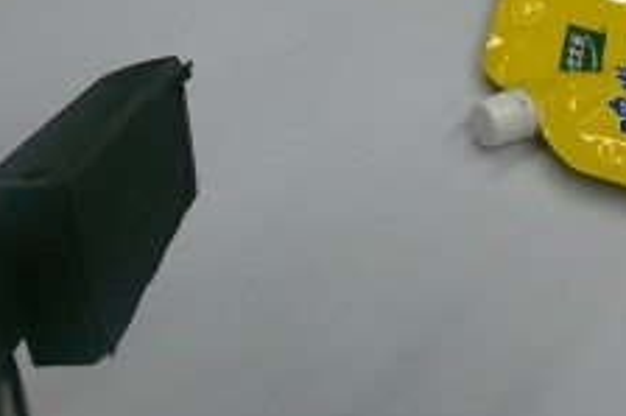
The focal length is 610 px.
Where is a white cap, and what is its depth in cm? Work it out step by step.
Pixel: (501, 118)
Endpoints: (470, 127), (534, 109)
Apparent size = √((534 - 470)² + (127 - 109)²) = 66 px
Actual size ≈ 2.7 cm
Distance = focal length · actual size / apparent size = 610 · 2.7 / 66 = 25.0 cm
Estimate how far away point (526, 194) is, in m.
0.239
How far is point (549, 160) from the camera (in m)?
0.249
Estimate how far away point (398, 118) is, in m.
0.261
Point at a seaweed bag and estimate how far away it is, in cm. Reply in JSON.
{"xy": [596, 20], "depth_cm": 29.6}
